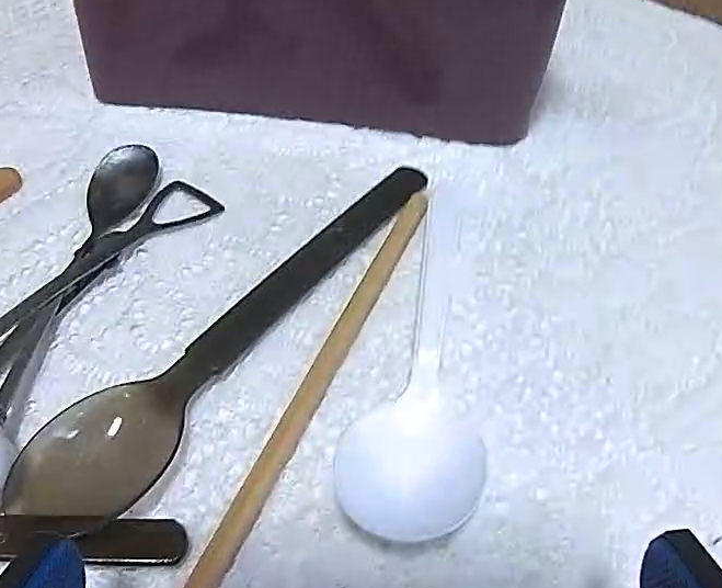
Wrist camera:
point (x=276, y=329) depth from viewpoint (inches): 7
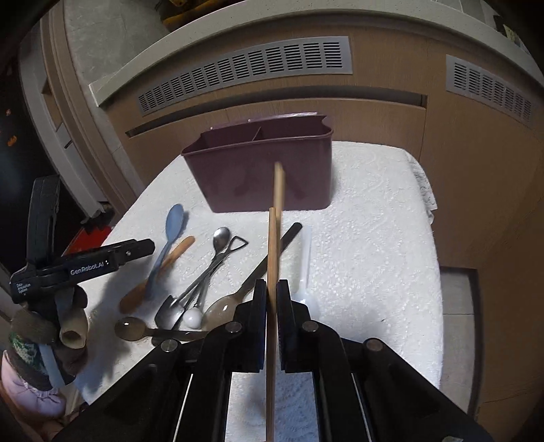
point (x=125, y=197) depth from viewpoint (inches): 27
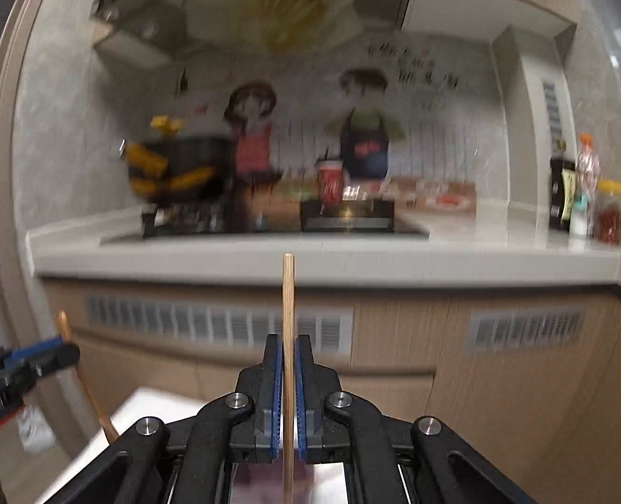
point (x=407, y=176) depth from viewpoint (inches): 36
